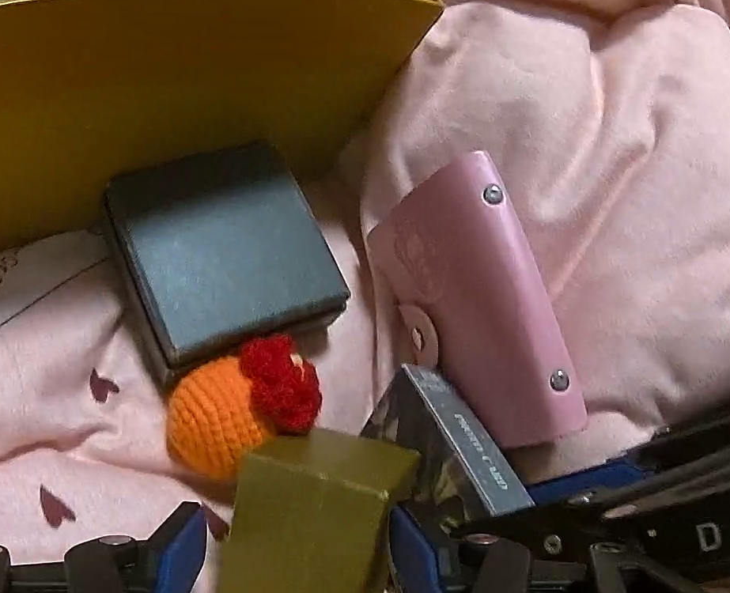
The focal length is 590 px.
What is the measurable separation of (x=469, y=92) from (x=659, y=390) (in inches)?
5.49

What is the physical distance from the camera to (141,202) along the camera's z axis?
19.9 centimetres

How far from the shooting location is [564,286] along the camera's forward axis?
226mm

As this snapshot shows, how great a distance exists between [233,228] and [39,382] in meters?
0.09

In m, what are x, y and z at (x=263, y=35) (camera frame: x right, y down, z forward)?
(-0.031, -0.086, 0.177)

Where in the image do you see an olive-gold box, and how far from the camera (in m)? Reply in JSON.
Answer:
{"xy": [312, 547], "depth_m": 0.144}

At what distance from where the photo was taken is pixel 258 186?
8.81 inches

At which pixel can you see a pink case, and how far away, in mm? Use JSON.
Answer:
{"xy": [482, 302], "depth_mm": 199}

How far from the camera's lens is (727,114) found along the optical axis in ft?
0.72

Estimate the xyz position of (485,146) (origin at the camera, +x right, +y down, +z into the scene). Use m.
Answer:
(0.050, -0.062, 0.236)

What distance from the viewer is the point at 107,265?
212 mm

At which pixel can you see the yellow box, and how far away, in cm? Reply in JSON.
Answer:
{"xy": [23, 108], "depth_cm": 14.6}

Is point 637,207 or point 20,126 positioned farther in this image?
point 637,207

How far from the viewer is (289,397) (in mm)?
179

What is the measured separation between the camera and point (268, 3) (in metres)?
0.17

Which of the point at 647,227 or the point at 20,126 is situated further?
the point at 647,227

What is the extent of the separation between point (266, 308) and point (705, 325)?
0.524 ft

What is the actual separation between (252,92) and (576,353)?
0.499 feet

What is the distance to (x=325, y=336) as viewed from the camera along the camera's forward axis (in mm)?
242

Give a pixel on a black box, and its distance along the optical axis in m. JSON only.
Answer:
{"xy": [221, 254], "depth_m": 0.205}

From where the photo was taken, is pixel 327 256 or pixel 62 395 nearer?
pixel 62 395

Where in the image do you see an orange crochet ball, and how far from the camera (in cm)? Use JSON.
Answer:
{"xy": [232, 413], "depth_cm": 18.1}
